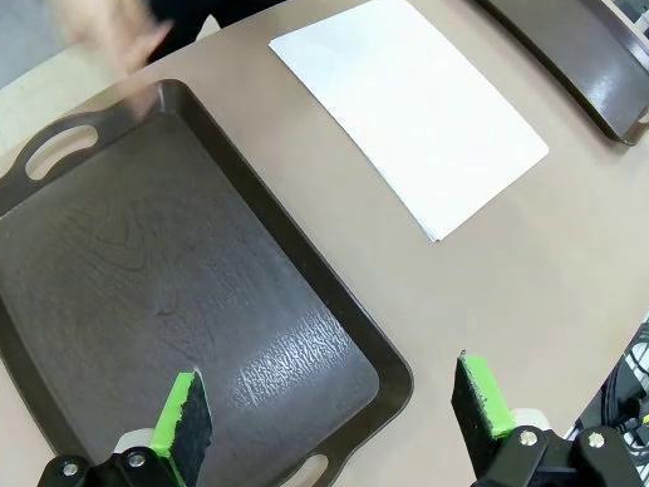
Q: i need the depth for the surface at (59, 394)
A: About 13.2 in
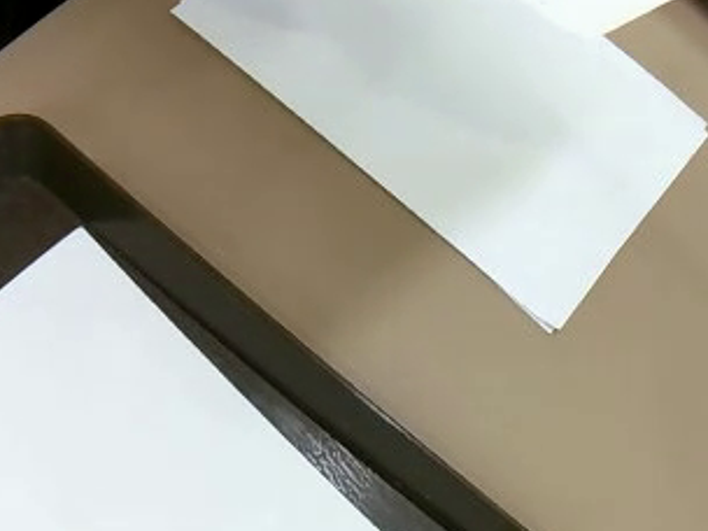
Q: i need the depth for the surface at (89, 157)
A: About 17.4 in
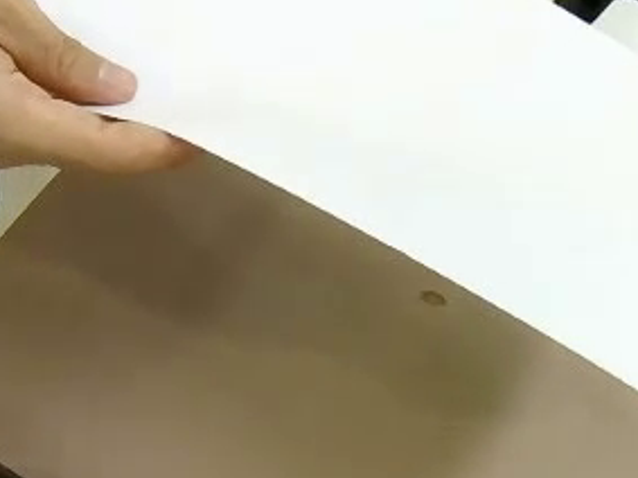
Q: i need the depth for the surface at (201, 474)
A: About 16.1 in
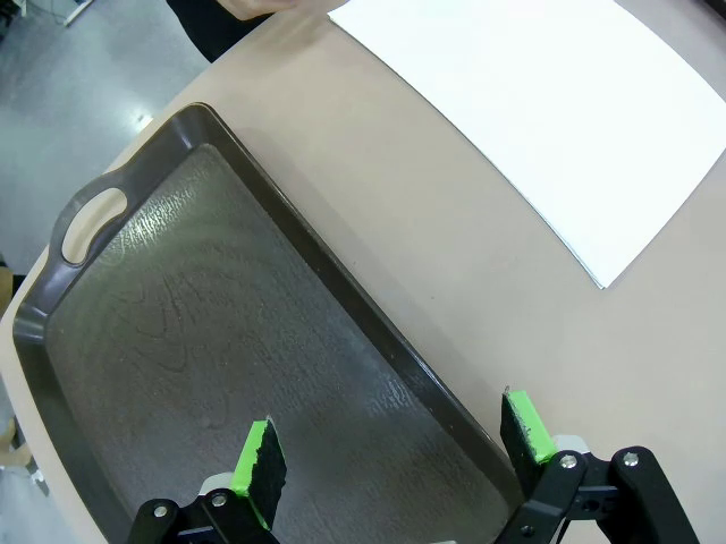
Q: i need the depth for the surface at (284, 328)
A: About 10.0 in
